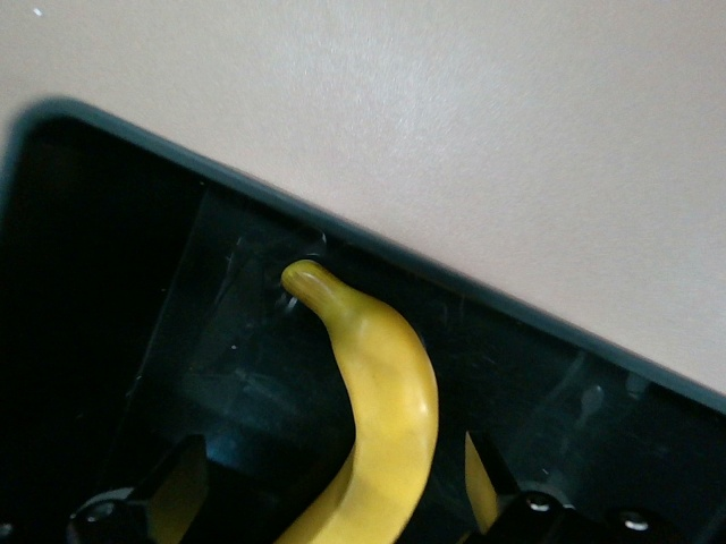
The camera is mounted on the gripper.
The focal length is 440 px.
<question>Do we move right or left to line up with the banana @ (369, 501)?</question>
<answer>right</answer>
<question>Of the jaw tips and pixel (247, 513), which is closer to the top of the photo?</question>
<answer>the jaw tips</answer>
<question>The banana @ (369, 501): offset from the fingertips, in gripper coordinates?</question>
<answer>0.5 inches to the right; 1.3 inches down; 0.7 inches forward</answer>
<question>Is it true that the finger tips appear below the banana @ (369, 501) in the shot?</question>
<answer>no</answer>
